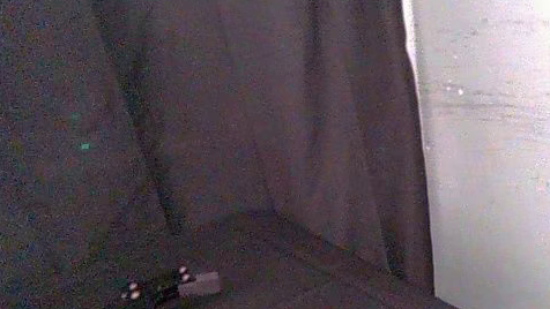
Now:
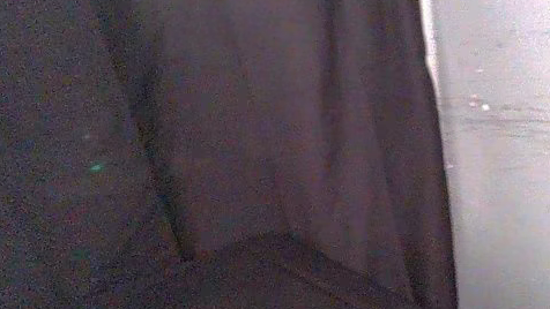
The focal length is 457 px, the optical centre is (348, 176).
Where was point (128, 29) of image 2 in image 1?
[118, 12]
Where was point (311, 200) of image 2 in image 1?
[294, 179]
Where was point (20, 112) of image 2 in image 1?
[13, 91]
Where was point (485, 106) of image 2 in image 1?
[460, 91]
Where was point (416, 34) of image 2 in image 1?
[396, 21]
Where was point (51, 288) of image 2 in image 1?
[45, 261]
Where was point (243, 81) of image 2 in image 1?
[229, 64]
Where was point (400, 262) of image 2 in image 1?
[379, 239]
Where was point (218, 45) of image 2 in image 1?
[206, 29]
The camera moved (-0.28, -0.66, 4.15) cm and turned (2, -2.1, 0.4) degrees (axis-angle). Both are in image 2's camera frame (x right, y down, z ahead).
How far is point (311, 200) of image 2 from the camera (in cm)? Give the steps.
In image 1: (294, 179)
Lens distortion: small
Without the rotation = (294, 179) rotated by (-2, 2.1, -0.4) degrees = (311, 195)
Disparity in y = 195 − 200 = -5 px, too small to triangulate
Depth ≈ 84.5 cm
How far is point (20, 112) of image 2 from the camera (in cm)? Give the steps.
In image 1: (13, 91)
Lens distortion: small
Without the rotation = (13, 91) rotated by (-2, 2.1, -0.4) degrees = (39, 112)
Disparity in x = 39 − 20 = 19 px
Pixels from centre = 39 − 348 = -309 px
Depth = (focal length × move right − pixels from centre × move ahead) ÷ disparity = (457 × (-0.28) − (-309) × 4.15) ÷ 19 = (-127.96 − (-1282.35)) ÷ 19 = 1154.39 ÷ 19 = 60.8 cm
